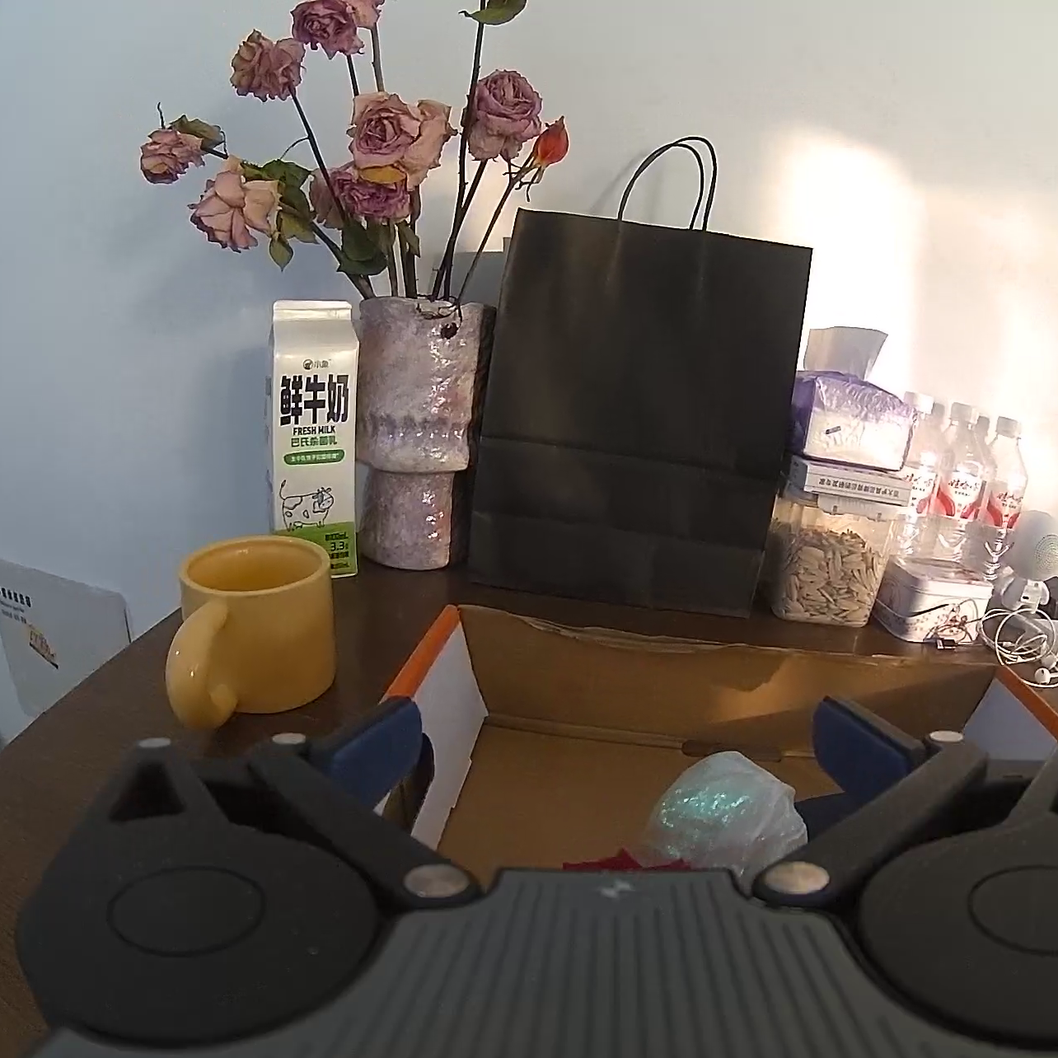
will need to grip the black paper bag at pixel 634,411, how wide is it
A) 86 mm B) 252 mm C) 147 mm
B) 252 mm
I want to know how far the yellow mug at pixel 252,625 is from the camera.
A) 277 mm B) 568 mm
A) 277 mm
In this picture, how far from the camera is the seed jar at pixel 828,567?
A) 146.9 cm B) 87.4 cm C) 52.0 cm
C) 52.0 cm
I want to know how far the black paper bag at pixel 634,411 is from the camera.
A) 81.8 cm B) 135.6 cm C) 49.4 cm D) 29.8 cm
C) 49.4 cm
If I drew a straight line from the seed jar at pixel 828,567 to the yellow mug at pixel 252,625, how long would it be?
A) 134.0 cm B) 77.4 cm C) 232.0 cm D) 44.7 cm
D) 44.7 cm
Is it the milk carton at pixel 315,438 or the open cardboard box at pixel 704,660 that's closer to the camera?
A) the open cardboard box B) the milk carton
A) the open cardboard box
